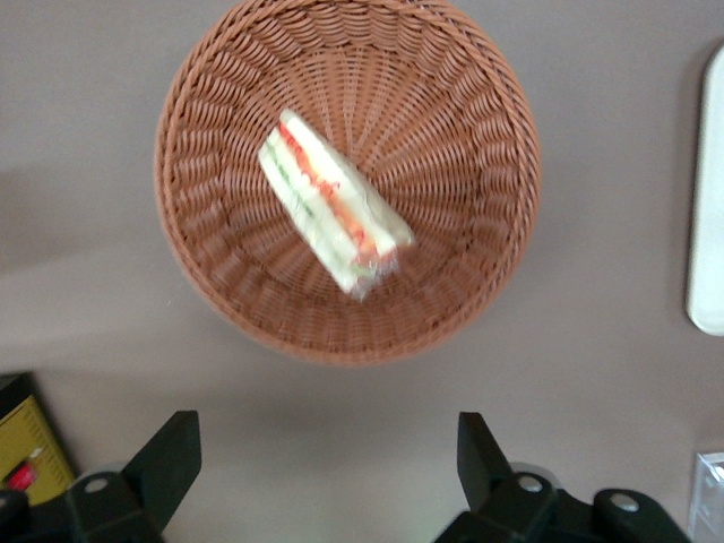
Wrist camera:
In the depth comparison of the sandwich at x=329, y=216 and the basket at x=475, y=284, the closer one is the sandwich.
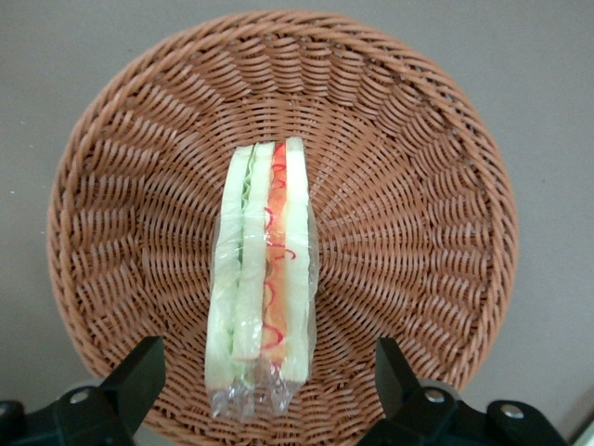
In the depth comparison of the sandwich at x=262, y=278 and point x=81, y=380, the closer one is the sandwich at x=262, y=278.
